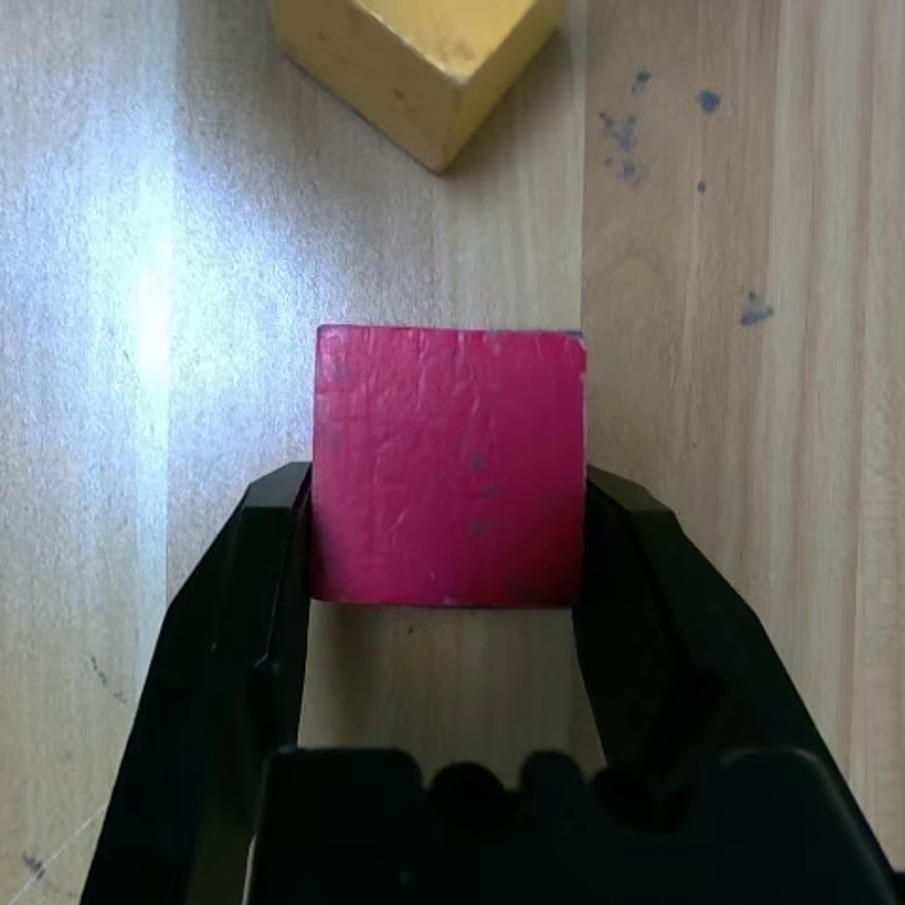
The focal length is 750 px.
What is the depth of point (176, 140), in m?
0.15
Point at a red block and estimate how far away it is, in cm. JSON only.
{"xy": [447, 464], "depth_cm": 11.3}
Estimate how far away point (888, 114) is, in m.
0.15
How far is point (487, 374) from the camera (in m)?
0.11
